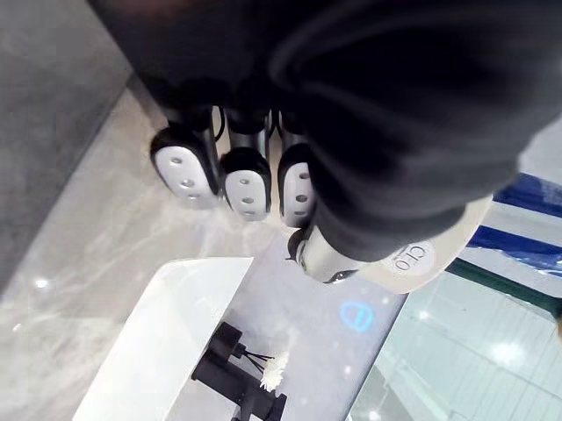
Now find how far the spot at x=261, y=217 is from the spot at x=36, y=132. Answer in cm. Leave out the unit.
14.2
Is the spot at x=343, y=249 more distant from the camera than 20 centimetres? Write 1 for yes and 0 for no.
0
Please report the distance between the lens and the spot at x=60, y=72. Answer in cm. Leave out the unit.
14.7
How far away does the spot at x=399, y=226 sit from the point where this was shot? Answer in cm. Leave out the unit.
7.3
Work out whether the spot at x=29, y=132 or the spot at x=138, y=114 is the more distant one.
spot at x=29, y=132
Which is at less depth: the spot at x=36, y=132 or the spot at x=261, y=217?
spot at x=261, y=217
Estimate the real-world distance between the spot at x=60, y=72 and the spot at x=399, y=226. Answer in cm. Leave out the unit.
19.3
